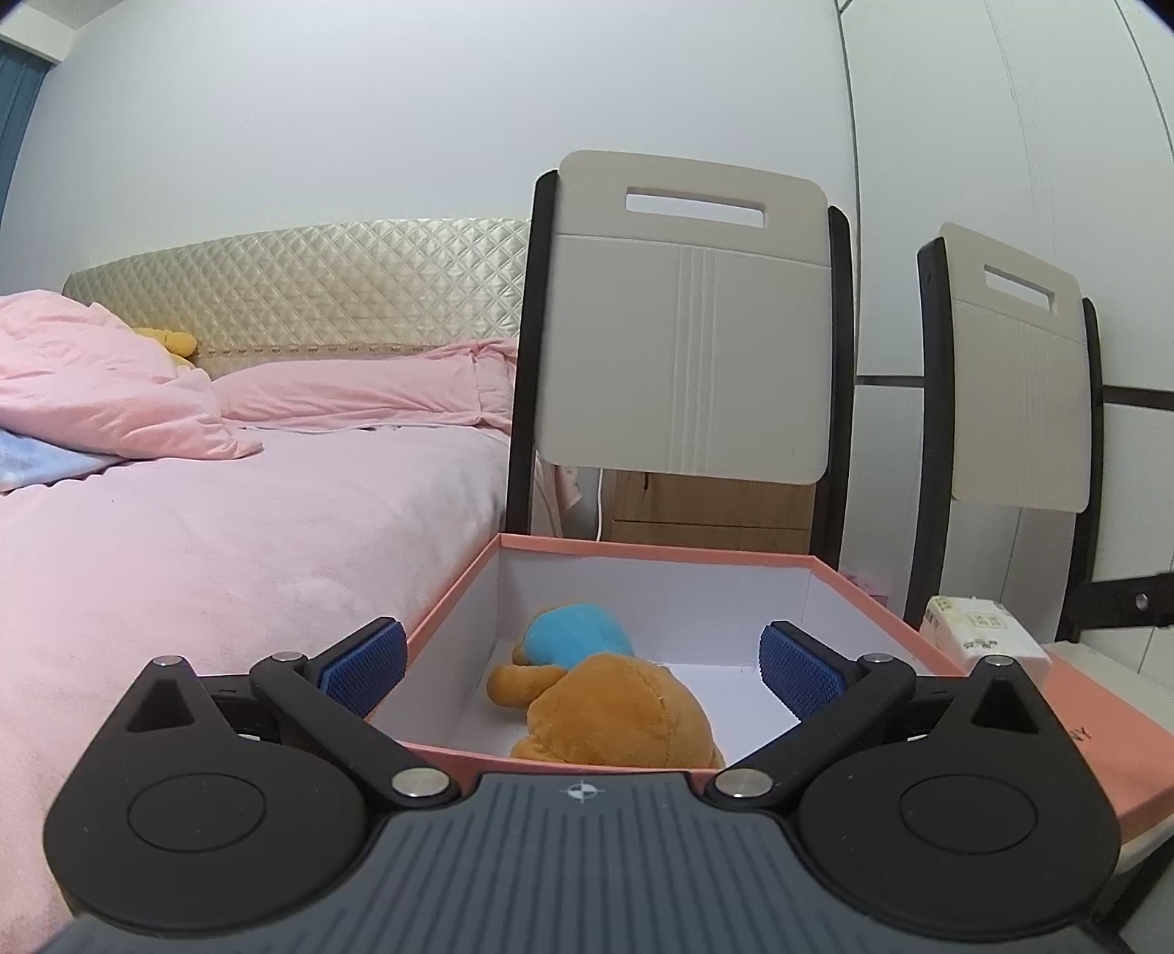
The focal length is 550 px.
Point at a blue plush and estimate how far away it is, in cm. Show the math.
Location: (569, 634)
Endpoints: (522, 647), (620, 625)
Apparent size = √((620 - 522)² + (647 - 625)²) = 100 px
Real size ≈ 7.8 cm
Distance from the camera = focal length × real size / apparent size = 550 × 7.8 / 100 = 42.9 cm
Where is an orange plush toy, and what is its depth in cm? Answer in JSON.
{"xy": [596, 704], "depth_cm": 30.5}
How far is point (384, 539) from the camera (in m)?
0.316
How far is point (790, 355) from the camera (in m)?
0.517
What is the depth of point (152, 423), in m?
0.486
